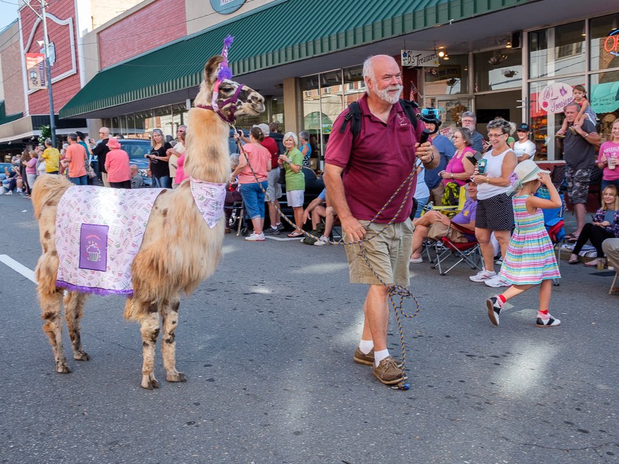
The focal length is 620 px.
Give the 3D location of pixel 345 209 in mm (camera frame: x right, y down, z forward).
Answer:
(240, -152, 4119)

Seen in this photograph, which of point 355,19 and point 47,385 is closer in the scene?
point 47,385

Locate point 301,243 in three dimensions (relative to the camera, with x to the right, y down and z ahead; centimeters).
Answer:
(-13, 20, 1067)

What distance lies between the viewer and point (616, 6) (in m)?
10.9

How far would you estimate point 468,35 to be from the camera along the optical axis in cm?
1326

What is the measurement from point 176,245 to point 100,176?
17.4 m

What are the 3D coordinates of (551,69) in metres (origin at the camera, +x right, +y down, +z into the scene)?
(4.98, -3.36, 12.63)

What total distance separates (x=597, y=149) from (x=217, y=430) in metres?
9.19

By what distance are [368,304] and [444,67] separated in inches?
489

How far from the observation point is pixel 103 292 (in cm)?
426

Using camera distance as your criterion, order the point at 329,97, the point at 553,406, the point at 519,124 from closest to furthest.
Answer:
the point at 553,406
the point at 519,124
the point at 329,97

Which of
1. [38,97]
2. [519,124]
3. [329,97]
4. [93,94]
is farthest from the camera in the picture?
[38,97]

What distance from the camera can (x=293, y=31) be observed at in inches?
630

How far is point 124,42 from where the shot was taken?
2922 centimetres

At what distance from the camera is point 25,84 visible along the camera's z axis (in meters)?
46.3

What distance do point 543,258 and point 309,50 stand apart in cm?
1061

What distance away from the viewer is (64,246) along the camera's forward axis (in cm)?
443

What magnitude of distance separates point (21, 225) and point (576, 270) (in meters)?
11.7

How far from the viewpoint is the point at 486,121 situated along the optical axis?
1575 centimetres

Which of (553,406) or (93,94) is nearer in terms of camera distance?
(553,406)

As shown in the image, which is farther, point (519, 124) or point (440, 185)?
point (519, 124)

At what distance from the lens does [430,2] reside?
38.2 ft

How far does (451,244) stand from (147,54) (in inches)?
850
